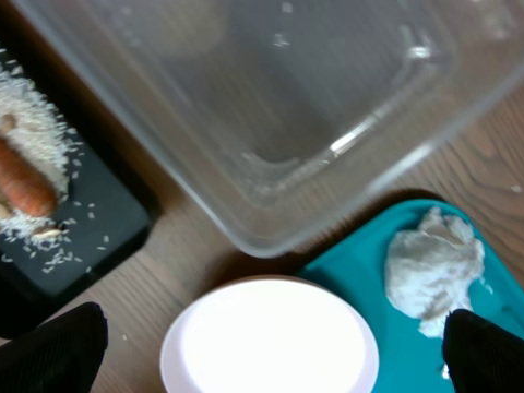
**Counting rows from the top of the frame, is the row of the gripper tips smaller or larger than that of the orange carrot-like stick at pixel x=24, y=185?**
Larger

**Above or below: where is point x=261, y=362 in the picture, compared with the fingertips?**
Below

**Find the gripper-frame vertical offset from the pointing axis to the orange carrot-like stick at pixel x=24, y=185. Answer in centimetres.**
Down 4.0 cm

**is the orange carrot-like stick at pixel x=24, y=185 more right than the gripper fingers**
No

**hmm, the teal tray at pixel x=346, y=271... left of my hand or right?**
Right

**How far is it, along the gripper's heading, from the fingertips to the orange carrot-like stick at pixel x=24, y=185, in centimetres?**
18.0 cm

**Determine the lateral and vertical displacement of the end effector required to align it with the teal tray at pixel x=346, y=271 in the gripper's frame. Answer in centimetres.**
Right 6.2 cm and down 12.2 cm

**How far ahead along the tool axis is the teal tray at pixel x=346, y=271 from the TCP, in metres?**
0.180 m

